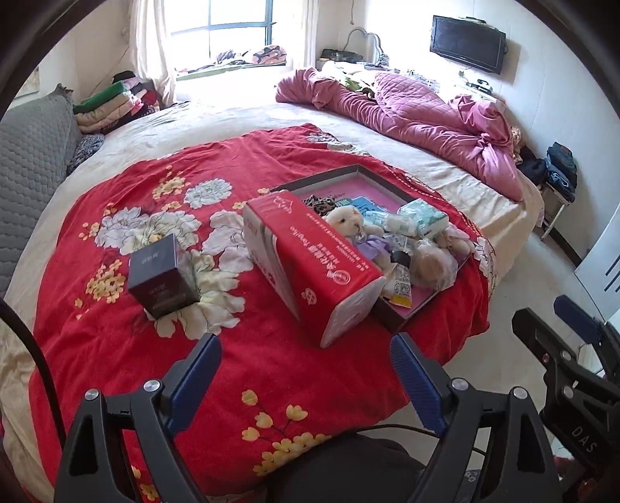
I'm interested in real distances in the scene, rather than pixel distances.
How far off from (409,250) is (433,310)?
88 mm

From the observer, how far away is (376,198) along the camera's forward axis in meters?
0.447

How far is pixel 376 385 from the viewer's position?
0.772ft

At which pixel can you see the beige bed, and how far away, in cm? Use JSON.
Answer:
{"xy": [240, 116], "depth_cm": 86.0}

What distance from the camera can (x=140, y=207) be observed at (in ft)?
1.399

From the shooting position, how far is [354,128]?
2.555 feet

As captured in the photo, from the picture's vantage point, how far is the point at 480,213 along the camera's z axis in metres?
0.465

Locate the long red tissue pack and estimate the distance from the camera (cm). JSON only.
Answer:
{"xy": [314, 263], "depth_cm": 22.4}

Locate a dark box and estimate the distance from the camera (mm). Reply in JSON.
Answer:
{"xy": [165, 277], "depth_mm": 245}

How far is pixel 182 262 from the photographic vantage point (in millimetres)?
277

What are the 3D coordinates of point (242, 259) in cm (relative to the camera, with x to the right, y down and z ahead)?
(-9.2, -1.6, 32.8)

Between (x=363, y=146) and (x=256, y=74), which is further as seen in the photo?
(x=256, y=74)

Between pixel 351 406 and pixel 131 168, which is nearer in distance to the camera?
pixel 351 406

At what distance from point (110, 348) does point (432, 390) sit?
1.166 feet

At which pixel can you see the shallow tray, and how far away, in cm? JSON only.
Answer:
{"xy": [391, 315], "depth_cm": 25.9}

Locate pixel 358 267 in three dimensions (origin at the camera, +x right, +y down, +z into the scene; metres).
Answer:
(0.049, -0.003, 0.226)

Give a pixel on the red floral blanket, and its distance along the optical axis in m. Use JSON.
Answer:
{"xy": [128, 333], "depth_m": 0.249}

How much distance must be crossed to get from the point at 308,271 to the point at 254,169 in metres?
0.398

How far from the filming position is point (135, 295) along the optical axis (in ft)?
0.776

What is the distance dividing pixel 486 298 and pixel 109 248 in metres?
0.707

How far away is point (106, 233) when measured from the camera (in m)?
0.371
